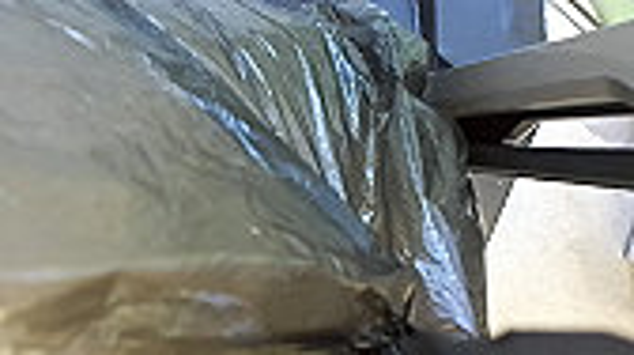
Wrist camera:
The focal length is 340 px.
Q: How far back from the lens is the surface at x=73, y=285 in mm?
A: 84 mm.
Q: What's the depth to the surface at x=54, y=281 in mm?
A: 82 mm.
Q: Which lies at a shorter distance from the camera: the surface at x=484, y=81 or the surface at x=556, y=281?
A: The surface at x=484, y=81.
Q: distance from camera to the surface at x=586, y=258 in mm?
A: 1244 mm.
